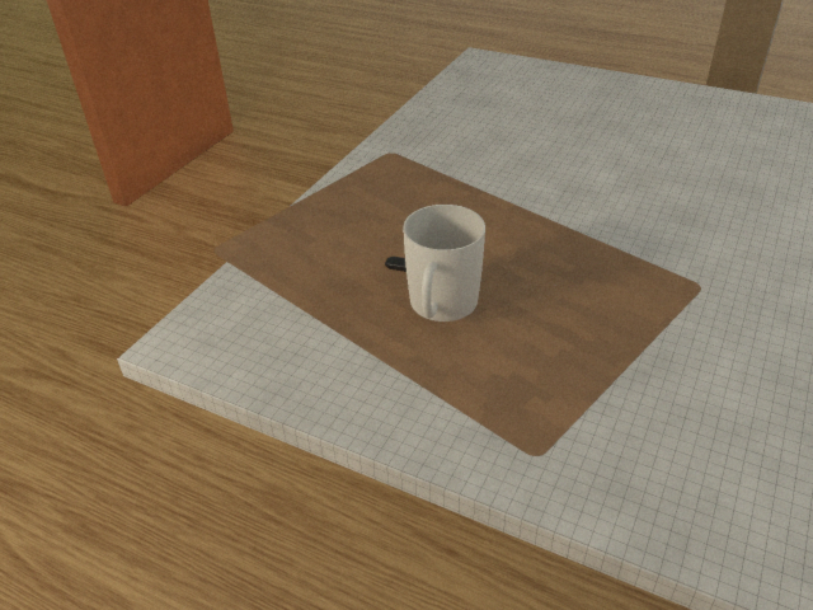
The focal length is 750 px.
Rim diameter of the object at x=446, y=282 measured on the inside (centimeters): 8
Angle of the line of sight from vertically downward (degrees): 50
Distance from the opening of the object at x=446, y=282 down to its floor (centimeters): 9
